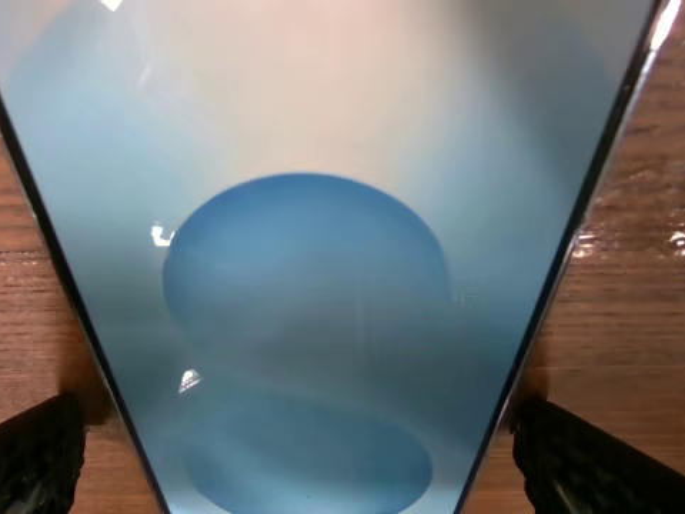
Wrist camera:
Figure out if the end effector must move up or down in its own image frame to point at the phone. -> up
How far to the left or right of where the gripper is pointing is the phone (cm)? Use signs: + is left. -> -0.1
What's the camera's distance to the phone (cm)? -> 6.3
